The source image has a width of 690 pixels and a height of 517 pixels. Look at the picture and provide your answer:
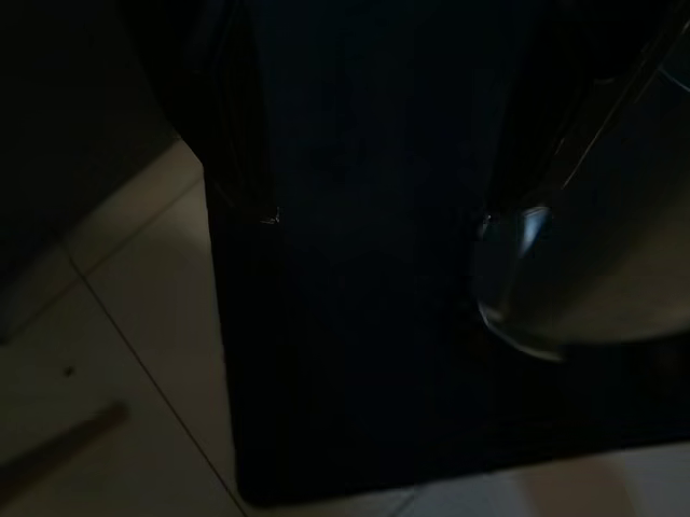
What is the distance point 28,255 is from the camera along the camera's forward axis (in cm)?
78.1

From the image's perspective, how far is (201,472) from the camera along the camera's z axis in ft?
2.110

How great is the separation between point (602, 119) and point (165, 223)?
32.03 inches

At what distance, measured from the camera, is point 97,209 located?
816 millimetres

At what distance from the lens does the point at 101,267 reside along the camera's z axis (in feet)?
2.599

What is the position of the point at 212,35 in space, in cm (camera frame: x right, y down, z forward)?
(-2.0, -3.5, 6.2)

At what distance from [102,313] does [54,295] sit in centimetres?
12.0

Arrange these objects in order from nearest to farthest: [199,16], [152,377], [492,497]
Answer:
[199,16], [492,497], [152,377]

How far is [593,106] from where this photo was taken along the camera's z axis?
2.65 inches

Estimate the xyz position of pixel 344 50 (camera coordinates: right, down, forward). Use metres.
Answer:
(-0.005, -0.438, 0.824)

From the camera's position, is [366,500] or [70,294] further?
[70,294]

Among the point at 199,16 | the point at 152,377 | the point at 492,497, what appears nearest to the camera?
the point at 199,16

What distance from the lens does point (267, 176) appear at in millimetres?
96

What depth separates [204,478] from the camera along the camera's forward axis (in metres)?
0.640

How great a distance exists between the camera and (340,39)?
2.731 feet

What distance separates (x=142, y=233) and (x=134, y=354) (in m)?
0.225

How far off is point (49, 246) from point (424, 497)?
78.6 centimetres

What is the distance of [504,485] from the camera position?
0.574 m

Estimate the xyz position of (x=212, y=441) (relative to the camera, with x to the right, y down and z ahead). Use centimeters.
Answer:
(-20.4, 25.4, 65.1)

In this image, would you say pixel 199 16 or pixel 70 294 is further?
pixel 70 294

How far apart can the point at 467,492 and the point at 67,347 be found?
0.711 m

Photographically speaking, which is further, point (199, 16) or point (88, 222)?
point (88, 222)

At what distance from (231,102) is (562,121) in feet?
0.182
